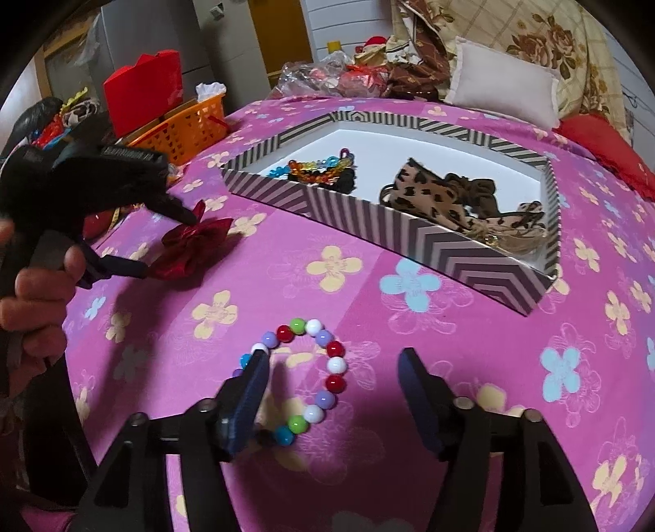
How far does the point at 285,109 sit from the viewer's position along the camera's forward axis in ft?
1.912

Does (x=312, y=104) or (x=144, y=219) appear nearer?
(x=144, y=219)

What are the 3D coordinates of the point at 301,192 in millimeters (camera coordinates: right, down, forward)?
(-22, -77, 185)

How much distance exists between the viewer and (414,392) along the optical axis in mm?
86

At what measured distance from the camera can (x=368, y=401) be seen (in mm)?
114

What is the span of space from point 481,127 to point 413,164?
350 millimetres

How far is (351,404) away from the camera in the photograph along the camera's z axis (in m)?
0.115

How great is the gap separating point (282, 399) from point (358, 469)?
5.3 cm

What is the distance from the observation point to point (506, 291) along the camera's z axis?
0.122 metres

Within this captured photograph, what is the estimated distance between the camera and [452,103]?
0.583 metres

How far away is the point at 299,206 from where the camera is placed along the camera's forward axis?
20.2 centimetres

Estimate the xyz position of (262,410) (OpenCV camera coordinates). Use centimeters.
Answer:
(-3.5, 6.3, 11.9)

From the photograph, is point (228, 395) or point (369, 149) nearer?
point (228, 395)

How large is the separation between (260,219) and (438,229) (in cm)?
16.3

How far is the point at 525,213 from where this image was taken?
140mm

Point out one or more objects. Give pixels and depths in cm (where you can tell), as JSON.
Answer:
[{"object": "orange basket", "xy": [184, 126], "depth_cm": 40.4}, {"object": "bow", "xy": [192, 246], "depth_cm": 17.9}, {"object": "striped box", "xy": [347, 205], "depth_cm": 16.4}, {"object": "red carton", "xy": [143, 90]}, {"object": "white pillow", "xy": [498, 90]}]

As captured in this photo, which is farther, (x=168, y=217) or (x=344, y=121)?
(x=344, y=121)

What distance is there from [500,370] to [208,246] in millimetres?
218
